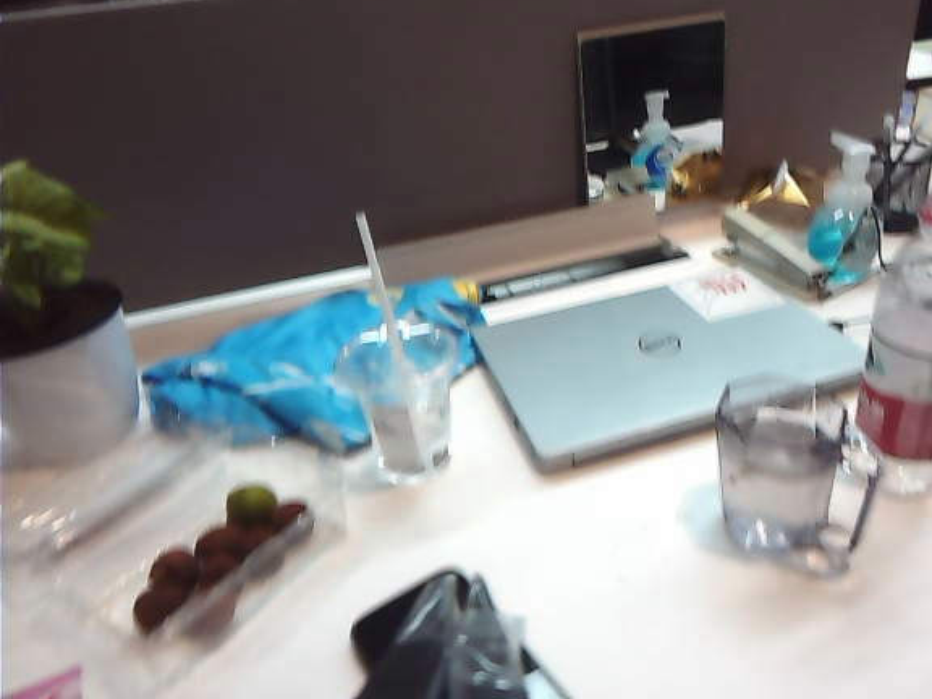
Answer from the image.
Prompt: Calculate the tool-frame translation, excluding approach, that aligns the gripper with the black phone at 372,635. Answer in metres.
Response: Move the gripper 0.091m left and 0.317m down.

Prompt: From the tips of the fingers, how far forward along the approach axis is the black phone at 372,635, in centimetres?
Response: I'd say 23.8cm.

